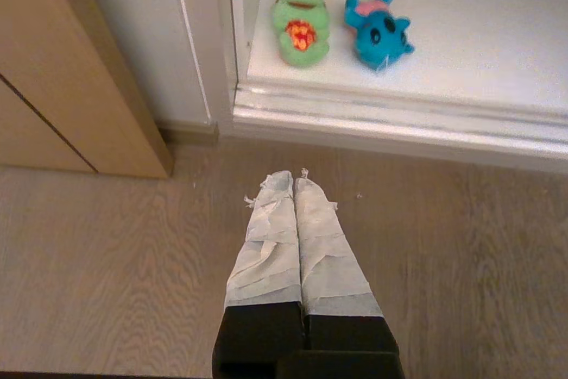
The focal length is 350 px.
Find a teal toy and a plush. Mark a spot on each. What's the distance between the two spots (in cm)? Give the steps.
Teal toy: at (382, 45), depth: about 70.3 cm
Plush: at (300, 15), depth: about 69.6 cm
Offset across the image: about 17.5 cm
Depth offset = 70.3 - 69.6 = 0.7 cm
Straight-line distance = sqrt(offset across the image^2 + depth offset^2) = sqrt(17.5^2 + 0.7^2) = 17.5 cm
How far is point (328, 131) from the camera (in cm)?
74.4
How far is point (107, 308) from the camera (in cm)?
65.7
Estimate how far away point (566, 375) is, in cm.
61.4
